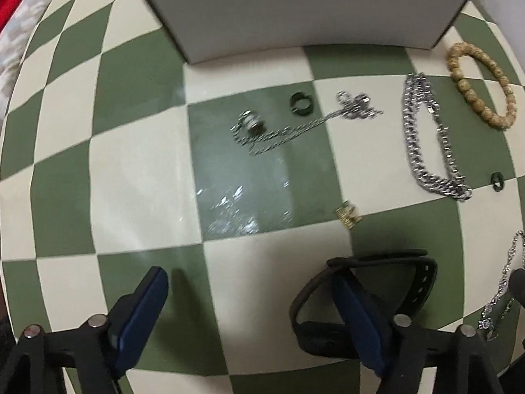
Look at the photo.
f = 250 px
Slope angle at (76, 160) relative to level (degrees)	0 degrees
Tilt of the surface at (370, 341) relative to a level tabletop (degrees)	84 degrees
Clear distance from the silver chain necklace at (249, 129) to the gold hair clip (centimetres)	4 centimetres
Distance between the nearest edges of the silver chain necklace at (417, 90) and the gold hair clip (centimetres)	4 centimetres
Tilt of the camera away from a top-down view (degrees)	8 degrees
